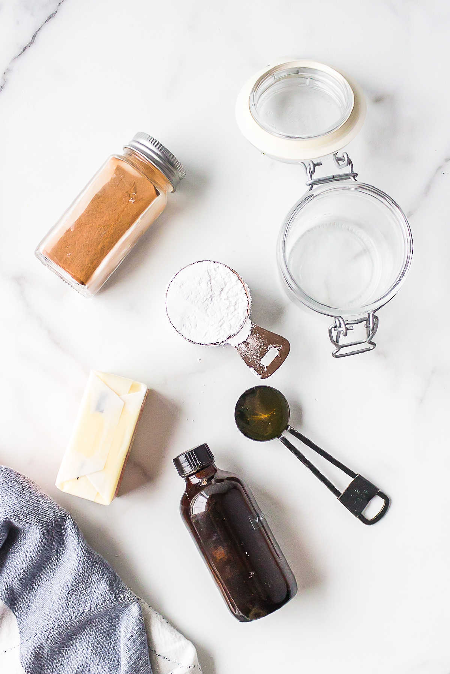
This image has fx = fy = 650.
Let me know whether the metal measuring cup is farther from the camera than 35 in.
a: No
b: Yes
a
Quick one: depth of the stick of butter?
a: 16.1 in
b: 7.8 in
a
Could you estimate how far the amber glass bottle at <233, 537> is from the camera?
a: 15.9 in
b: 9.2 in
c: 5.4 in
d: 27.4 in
a
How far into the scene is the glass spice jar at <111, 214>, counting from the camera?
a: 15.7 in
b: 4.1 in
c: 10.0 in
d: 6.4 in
a
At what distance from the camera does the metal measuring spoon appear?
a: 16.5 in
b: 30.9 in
a
